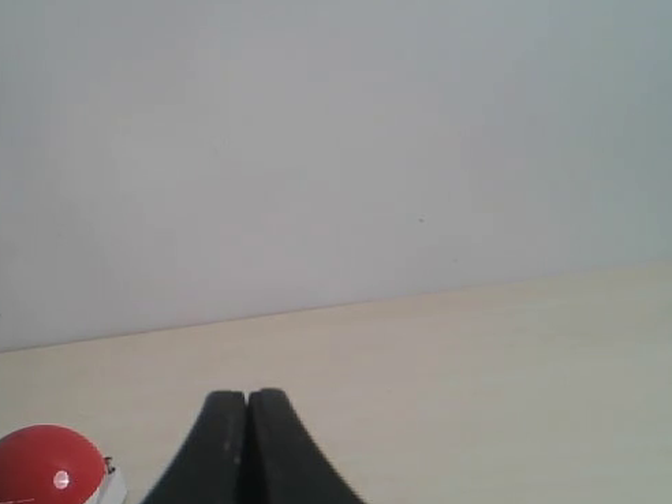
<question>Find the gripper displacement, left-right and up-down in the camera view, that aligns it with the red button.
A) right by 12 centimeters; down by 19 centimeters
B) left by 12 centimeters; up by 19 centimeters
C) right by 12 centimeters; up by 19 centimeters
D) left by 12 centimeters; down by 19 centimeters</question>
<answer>D)</answer>
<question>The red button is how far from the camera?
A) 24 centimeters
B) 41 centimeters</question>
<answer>B)</answer>
